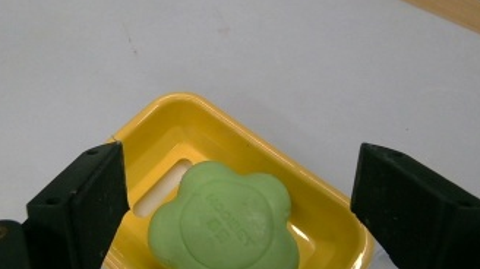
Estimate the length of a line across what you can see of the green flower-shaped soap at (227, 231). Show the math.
Actual size ≈ 6.0 cm
Edges: (161, 262), (290, 203)
Apparent size = √((290 − 161)² + (262 − 203)²) = 142 px
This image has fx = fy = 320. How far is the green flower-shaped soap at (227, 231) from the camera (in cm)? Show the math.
Distance = focal length × actual size ÷ apparent size = 320 × 6.0 ÷ 142 = 13.5 cm
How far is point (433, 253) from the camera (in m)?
0.065
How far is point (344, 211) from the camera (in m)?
0.143
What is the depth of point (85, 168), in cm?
8.4
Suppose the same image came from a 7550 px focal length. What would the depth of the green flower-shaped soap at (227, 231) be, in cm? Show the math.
Distance = focal length × actual size ÷ apparent size = 7550 × 6.0 ÷ 142 = 319.0 cm
